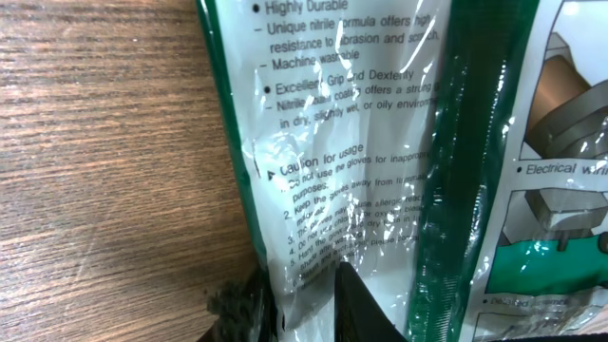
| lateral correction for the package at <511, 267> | right |
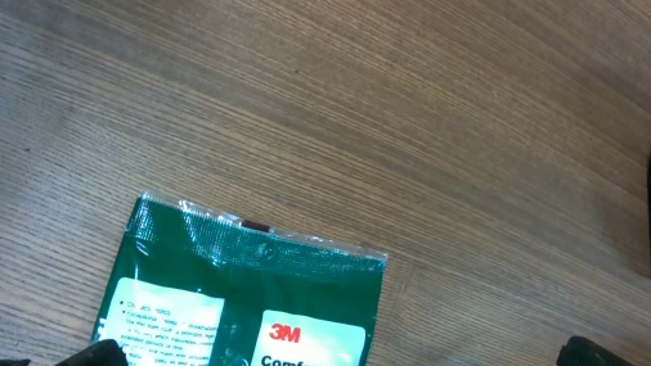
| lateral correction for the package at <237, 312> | left |
